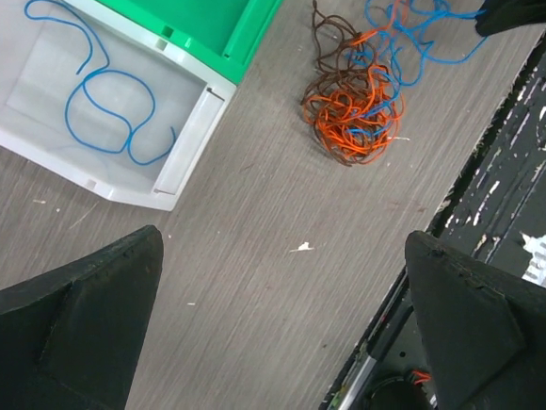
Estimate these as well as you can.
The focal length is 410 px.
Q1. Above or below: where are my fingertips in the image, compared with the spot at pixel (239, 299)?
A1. In the image, the fingertips are above the spot at pixel (239, 299).

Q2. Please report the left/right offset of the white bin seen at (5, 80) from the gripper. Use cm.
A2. 23.0 cm left or so.

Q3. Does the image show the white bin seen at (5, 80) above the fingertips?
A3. Yes.

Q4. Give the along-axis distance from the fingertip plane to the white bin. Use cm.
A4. Around 19.6 cm forward.

